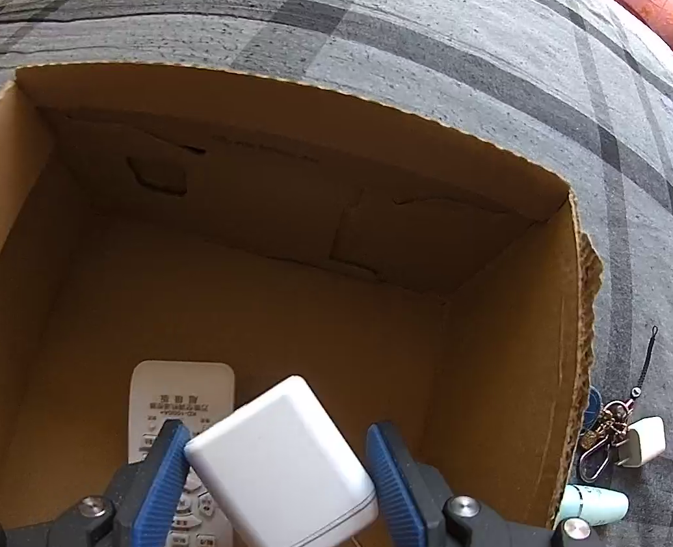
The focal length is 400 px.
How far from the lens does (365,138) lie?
128mm

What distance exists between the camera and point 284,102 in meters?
0.12

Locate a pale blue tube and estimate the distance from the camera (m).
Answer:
[597, 506], 0.172 m

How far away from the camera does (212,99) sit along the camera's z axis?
122 millimetres

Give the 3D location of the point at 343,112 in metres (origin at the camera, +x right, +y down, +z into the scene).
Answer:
(0.003, -0.051, 0.120)

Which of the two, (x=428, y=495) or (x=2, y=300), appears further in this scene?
(x=2, y=300)

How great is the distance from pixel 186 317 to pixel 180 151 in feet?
0.28

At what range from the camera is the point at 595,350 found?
0.758 ft

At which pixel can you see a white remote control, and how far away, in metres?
(184, 395), 0.155 metres

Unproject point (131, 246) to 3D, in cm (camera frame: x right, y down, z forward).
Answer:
(-11.2, -1.7, 20.0)

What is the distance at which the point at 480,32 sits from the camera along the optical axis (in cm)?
35.3

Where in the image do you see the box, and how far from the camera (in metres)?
(574,291), 0.107 metres

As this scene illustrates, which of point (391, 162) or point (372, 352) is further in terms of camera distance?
point (372, 352)

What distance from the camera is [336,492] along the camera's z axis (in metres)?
0.10

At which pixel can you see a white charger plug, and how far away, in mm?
[281, 477], 98 mm

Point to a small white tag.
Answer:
[648,440]

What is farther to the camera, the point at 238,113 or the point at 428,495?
the point at 238,113

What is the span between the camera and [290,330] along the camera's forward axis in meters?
0.20

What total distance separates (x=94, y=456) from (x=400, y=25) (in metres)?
0.41

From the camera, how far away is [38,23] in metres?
0.29

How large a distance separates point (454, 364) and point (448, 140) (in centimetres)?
10.8
